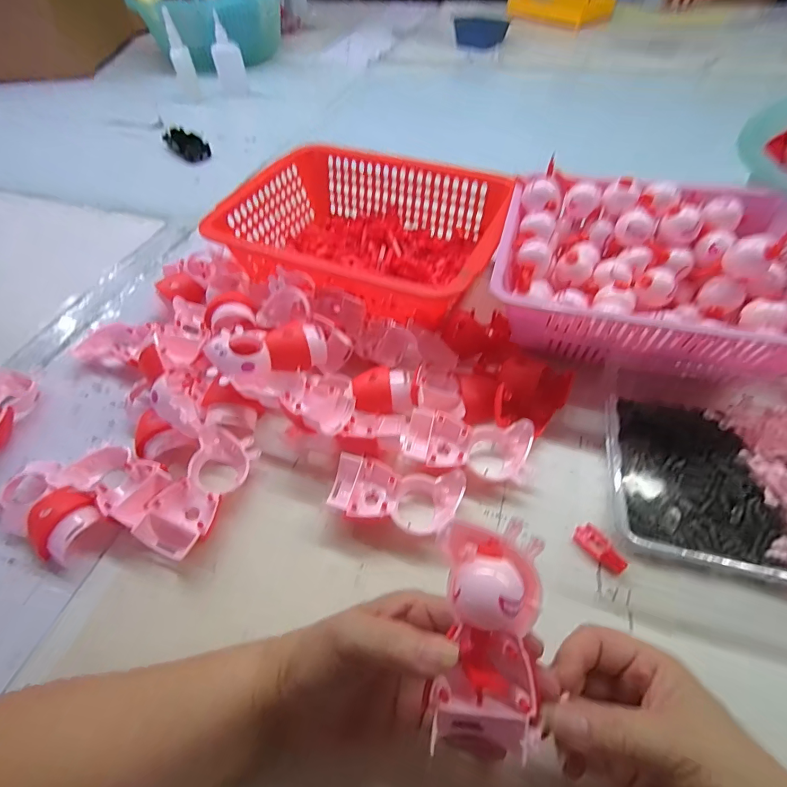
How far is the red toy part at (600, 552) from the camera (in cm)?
31.1
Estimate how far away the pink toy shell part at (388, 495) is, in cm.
33.5
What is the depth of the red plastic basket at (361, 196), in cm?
49.9
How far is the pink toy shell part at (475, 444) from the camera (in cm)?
35.7
